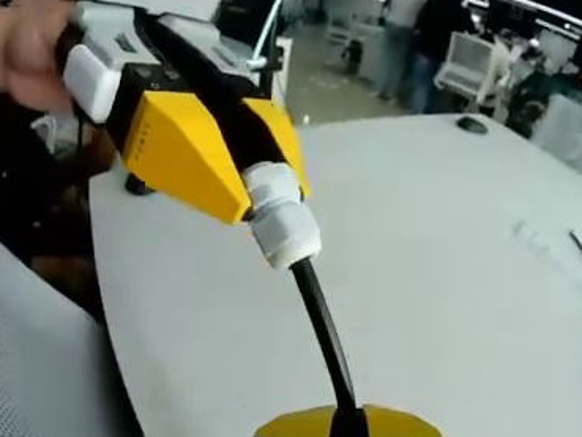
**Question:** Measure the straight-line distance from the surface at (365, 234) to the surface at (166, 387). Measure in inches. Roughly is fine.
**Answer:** 12 inches.

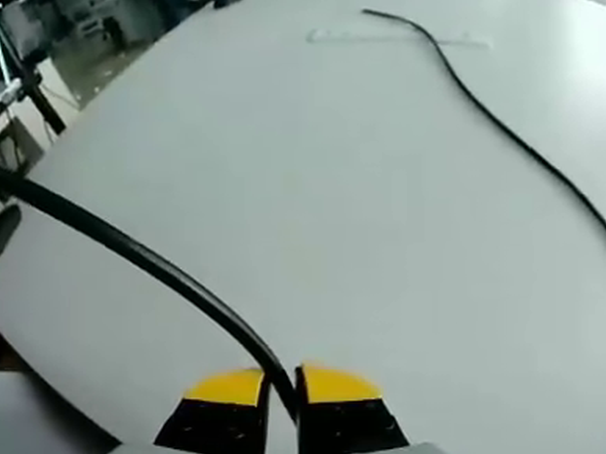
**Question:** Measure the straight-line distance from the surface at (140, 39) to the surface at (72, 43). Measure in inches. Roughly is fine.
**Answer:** 56 inches.

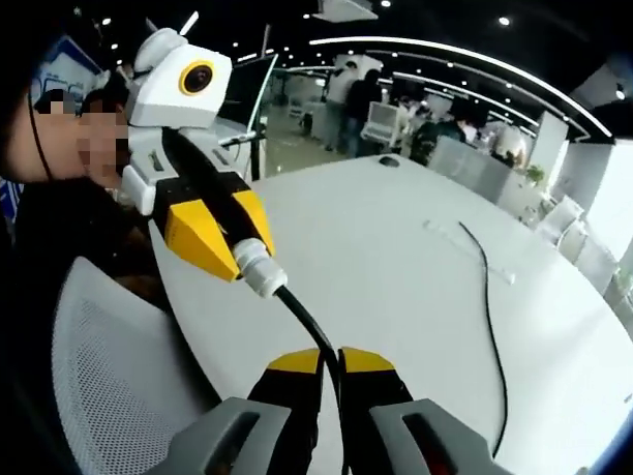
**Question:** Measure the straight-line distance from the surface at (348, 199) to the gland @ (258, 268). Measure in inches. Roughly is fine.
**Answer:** 21 inches.

